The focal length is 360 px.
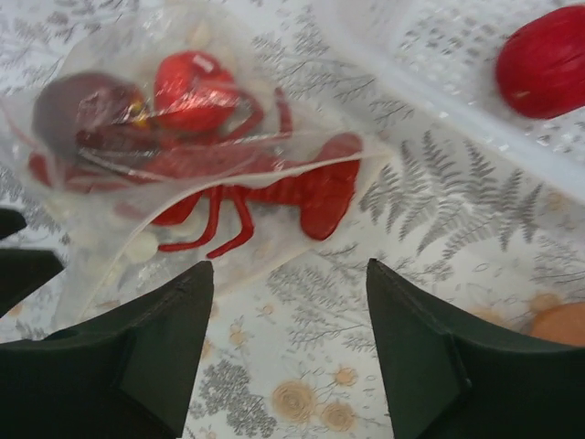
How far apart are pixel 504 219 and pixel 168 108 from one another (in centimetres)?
26.9

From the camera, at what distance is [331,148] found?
25.2 centimetres

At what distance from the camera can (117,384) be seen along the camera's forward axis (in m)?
0.069

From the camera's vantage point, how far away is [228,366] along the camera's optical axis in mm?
337

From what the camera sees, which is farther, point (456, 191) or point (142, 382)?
point (456, 191)

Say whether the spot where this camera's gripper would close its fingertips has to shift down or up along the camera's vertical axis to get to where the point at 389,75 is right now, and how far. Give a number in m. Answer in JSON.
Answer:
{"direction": "up", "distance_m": 0.100}

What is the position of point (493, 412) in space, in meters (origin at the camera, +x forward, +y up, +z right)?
(0.059, -0.032, 0.034)

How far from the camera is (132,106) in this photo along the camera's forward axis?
9.96 inches

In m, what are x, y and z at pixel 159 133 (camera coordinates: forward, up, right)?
(0.264, 0.066, -0.098)

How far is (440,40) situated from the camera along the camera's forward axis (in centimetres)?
28.1

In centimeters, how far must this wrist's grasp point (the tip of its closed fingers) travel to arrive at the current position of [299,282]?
17.3

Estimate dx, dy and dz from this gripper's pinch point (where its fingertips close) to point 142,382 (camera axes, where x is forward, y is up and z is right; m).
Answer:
(-0.069, -0.017, -0.033)

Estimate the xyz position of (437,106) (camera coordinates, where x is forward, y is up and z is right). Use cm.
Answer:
(19.2, 6.3, 7.8)

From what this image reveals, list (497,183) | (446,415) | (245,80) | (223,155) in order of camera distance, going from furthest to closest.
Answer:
(245,80) > (497,183) > (223,155) > (446,415)

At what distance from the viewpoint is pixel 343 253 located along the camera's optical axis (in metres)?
0.310

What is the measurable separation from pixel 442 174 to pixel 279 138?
0.139 meters

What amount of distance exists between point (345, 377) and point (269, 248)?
0.132 metres

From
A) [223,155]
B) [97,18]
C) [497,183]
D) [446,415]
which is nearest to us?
[446,415]

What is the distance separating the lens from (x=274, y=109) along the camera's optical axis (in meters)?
0.313

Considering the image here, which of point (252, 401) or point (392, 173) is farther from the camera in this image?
point (252, 401)

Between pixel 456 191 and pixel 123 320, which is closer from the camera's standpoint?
pixel 123 320

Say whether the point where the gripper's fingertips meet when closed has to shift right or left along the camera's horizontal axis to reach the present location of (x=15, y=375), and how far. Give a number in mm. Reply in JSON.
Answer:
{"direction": "left", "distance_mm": 36}

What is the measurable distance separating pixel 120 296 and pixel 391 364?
31.7cm

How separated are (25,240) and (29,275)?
25.4cm

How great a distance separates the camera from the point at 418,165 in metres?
0.294

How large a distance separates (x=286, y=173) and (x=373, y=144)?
0.112m

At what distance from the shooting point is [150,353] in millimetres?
85
